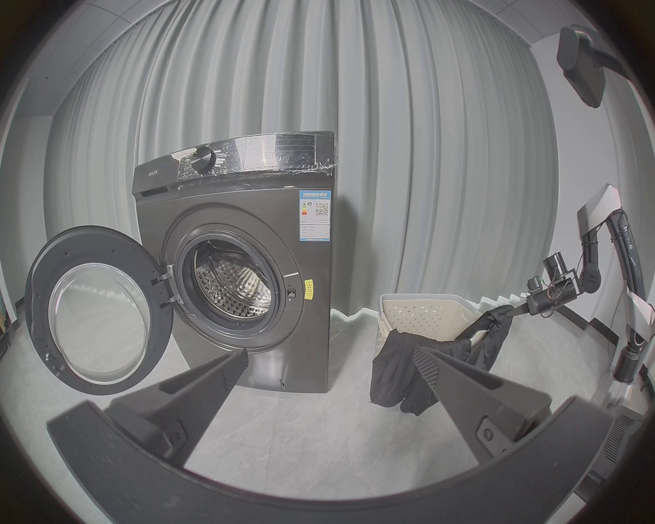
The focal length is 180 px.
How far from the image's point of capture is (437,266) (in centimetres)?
103.5

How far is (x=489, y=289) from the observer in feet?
3.669

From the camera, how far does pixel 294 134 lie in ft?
1.055

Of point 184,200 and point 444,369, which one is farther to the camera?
point 184,200

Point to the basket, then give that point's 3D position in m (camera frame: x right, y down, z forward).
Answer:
[426, 317], at (0.434, 0.246, 0.692)

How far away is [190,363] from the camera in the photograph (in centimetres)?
55.9

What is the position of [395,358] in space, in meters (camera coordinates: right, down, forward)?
(0.191, 0.273, 0.438)

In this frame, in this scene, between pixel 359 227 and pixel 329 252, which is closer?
pixel 329 252

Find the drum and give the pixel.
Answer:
[232,282]

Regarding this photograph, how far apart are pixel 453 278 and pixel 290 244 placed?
1202mm

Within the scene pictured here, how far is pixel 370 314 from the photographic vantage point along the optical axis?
44.19 inches

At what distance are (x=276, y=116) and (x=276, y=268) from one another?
0.807 meters

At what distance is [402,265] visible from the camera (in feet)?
3.491

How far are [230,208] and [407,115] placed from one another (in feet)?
3.175

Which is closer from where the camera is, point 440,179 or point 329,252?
point 329,252

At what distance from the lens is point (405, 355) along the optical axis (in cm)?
42.2

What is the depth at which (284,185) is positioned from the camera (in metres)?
0.352

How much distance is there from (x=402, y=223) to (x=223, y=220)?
2.785 feet

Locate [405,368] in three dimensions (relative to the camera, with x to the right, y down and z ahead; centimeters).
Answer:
(21.8, 29.9, 42.2)
